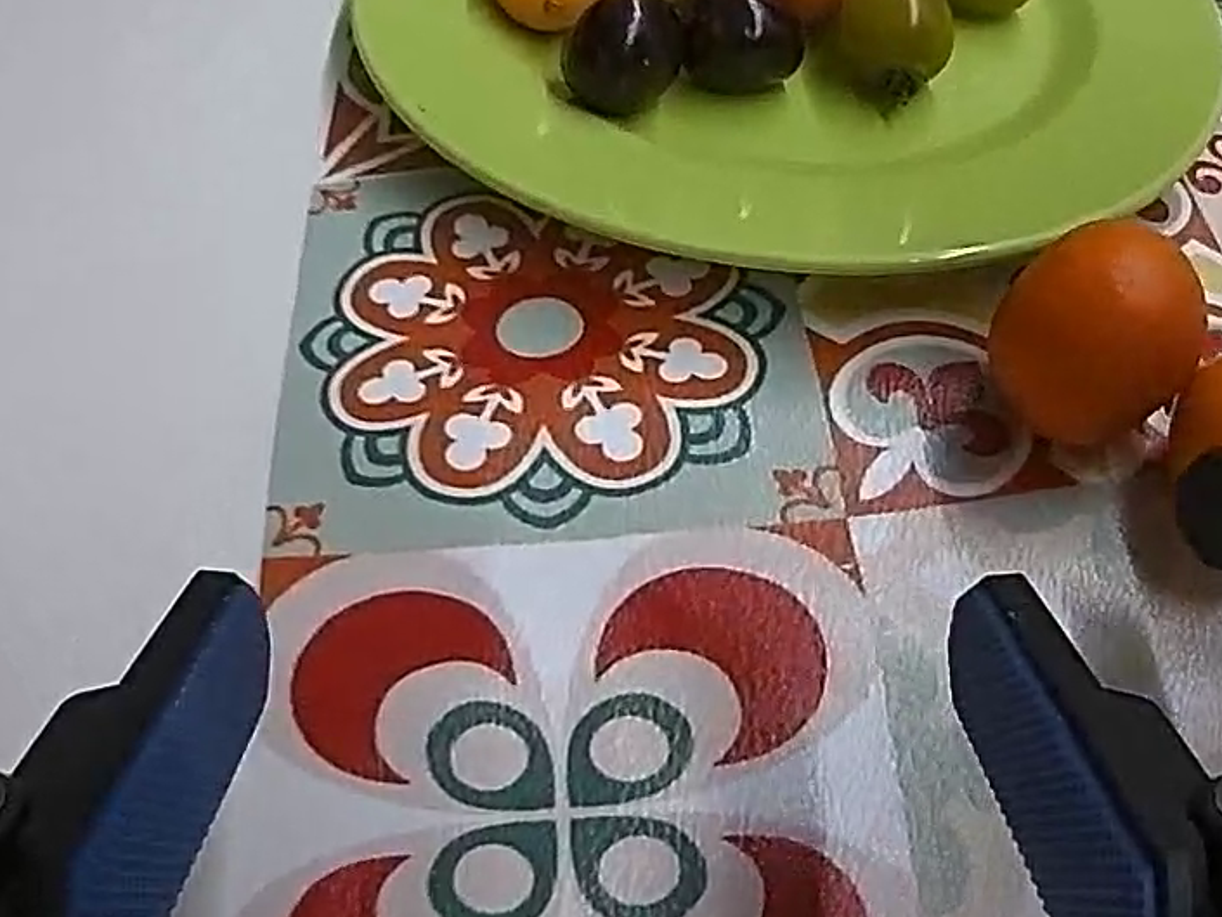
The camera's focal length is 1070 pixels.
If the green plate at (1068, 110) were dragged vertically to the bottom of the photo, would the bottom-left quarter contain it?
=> no
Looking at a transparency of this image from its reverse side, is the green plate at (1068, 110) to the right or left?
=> left
